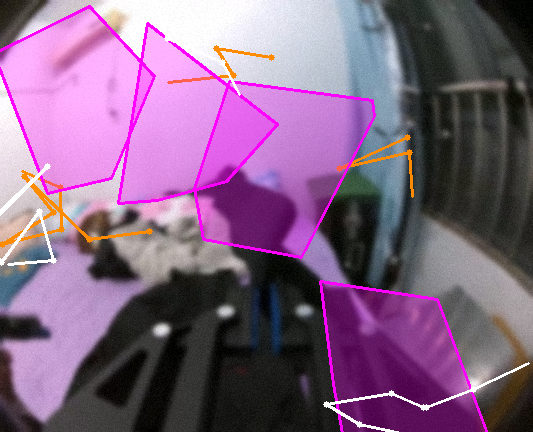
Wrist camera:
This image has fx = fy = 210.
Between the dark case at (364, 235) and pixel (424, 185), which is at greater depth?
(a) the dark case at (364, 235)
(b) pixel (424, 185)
a
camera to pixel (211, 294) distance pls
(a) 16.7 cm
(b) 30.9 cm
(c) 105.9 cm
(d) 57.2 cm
d
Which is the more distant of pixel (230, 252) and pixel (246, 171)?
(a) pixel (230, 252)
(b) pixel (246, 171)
b
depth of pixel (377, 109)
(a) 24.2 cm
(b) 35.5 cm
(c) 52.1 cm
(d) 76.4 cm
d
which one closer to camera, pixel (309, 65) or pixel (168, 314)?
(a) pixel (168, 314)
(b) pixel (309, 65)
a
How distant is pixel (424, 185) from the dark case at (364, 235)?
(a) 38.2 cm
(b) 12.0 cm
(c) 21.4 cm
a
